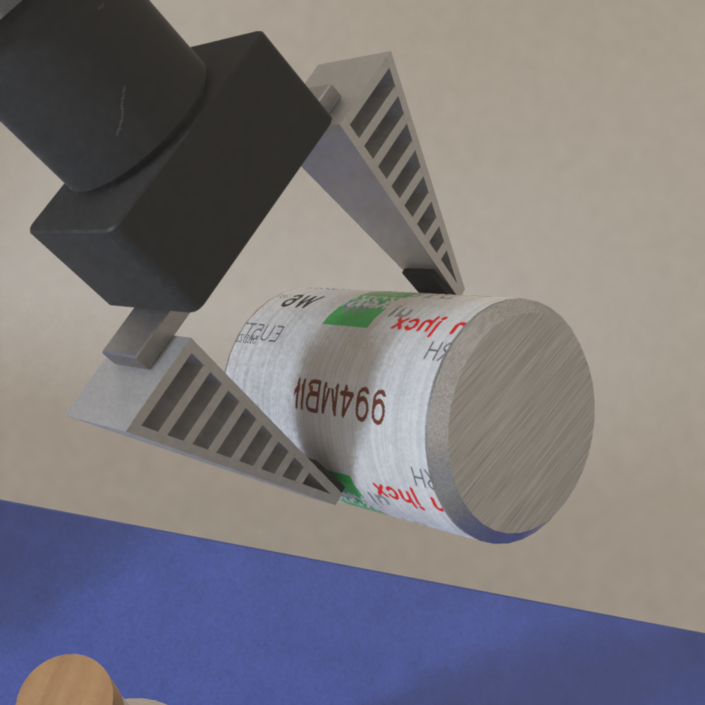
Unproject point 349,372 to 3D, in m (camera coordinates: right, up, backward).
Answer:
(-0.001, -0.006, -0.339)

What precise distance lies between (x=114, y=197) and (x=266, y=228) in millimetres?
1662

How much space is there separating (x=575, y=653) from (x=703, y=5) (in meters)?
1.937

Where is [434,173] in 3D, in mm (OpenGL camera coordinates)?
(147, 321, -1993)

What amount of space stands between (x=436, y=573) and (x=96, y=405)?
1.304 meters

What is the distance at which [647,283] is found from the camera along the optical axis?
183.5 cm

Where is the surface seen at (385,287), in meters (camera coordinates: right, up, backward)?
(0.054, 0.107, -1.851)

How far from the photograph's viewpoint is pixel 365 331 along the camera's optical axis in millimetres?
344

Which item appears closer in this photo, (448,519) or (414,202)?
(448,519)

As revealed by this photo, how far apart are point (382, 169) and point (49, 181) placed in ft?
5.836

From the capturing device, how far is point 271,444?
0.325 metres

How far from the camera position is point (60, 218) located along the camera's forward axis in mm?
298

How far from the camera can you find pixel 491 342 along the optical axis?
31.9 cm

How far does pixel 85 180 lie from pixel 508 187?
173.3 centimetres

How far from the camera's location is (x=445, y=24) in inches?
87.37

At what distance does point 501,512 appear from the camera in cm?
32.8

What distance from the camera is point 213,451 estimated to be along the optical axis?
0.309m

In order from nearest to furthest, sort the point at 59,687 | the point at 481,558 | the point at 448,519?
the point at 448,519 → the point at 59,687 → the point at 481,558

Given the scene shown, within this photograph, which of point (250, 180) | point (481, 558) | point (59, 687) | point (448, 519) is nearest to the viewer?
point (250, 180)

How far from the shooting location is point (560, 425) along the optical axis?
34.3cm

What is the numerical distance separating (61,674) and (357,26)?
2.026m

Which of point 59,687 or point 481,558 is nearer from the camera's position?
point 59,687
